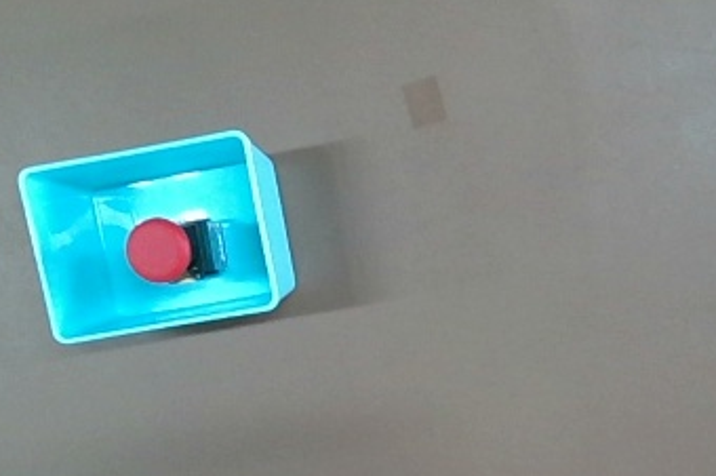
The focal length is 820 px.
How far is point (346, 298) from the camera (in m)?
0.56
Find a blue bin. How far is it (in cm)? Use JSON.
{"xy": [85, 205], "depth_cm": 55.1}
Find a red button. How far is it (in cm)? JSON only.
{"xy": [161, 245], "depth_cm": 48.0}
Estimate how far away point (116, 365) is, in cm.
57.8
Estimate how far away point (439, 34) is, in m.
0.54
